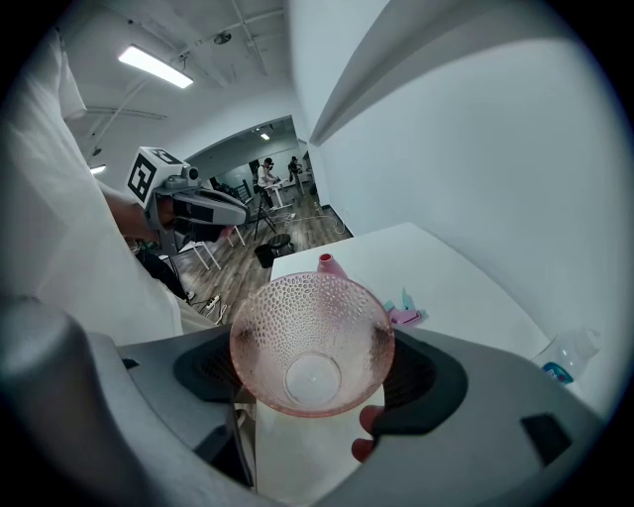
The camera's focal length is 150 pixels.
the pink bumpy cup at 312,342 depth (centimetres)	7.7
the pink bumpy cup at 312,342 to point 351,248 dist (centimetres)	48.0
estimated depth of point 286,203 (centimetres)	484.4
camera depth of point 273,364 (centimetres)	6.9
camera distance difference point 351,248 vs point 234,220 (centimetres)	34.2
